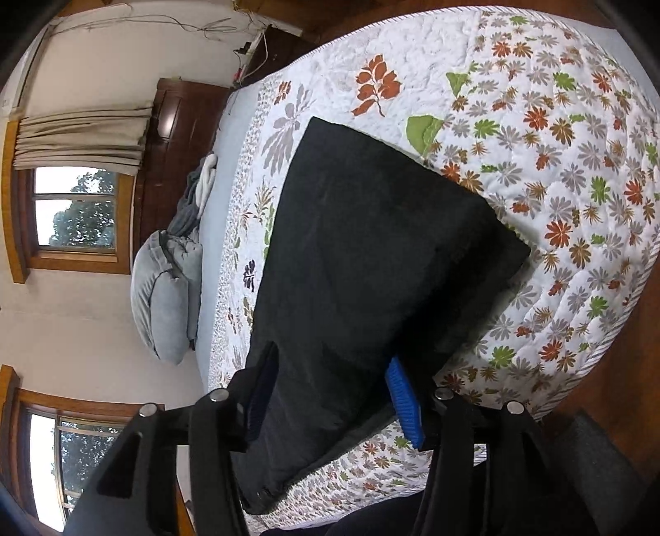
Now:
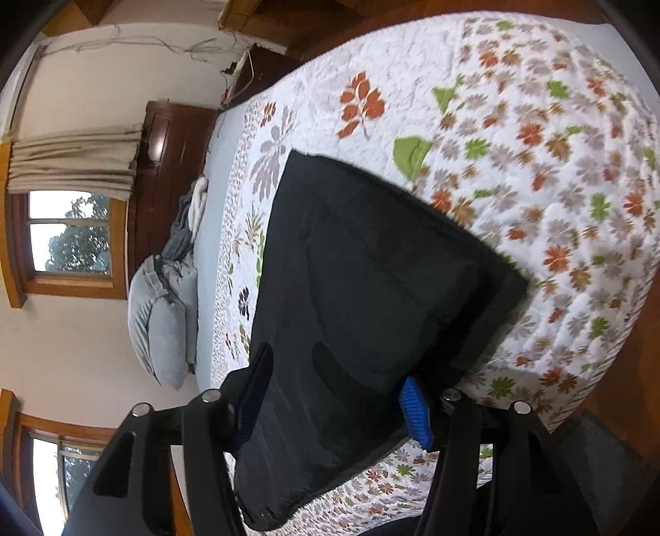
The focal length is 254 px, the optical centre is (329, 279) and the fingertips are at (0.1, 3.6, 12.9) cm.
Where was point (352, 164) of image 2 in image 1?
[368, 135]
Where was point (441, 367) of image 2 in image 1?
[438, 340]
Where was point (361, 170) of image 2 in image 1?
[376, 140]
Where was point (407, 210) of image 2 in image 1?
[420, 169]
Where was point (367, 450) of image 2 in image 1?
[367, 412]
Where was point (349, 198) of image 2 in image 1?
[365, 157]
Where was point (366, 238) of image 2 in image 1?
[380, 189]
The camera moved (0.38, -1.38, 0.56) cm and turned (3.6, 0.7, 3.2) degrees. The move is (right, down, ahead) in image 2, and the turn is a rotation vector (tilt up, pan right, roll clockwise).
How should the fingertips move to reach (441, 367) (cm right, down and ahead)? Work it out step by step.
Match in image 1: (438, 340)
Lens distortion: too large to triangulate
Depth ≈ 11.9 cm
Right of the camera ≈ 5.9 cm
Down from the camera ≈ 4.6 cm
Offset = (right, down, depth) − fingertips = (5.9, 4.6, 11.9) − (0.1, 3.6, 12.9) = (5.8, 1.0, -1.0) cm
Between the fingers? no
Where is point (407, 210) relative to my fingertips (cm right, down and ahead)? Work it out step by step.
Match in image 1: (420, 169)
Lens distortion: too large to triangulate
Depth ≈ 12.4 cm
Right of the camera ≈ 4.0 cm
Down from the camera ≈ -3.6 cm
Offset = (right, down, depth) − fingertips = (4.0, -3.6, 12.4) − (0.1, 3.6, 12.9) = (3.9, -7.2, -0.5) cm
Between the fingers? no
